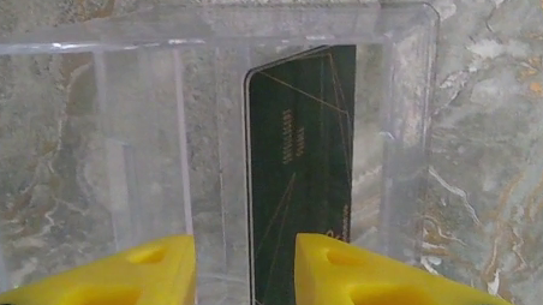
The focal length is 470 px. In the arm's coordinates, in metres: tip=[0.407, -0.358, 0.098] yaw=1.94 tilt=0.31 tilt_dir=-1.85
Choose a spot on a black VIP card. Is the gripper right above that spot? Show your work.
Black VIP card: at (299, 106)
Spot straight below the gripper: (270, 199)
Error right in the picture ≈ 0.005 m
Error up in the picture ≈ 0.021 m
Picture right, in the arm's axes = (cos(yaw), sin(yaw)) = (cos(1.94), sin(1.94)) = (-0.361, 0.933)
Picture up, in the arm's axes = (-sin(yaw), cos(yaw)) = (-0.933, -0.361)
Move = error right * picture right + error up * picture up = 0.005 * (-0.361, 0.933) + 0.021 * (-0.933, -0.361) = (-0.021, -0.003) m
Goal = tip + move = (0.407, -0.358) + (-0.021, -0.003) = (0.386, -0.361) m
Length of the move = sqrt((-0.021)^2 + (-0.003)^2) = 0.021 m
Lined up (within 0.02 m)? 0.021 >= 0.02, so no
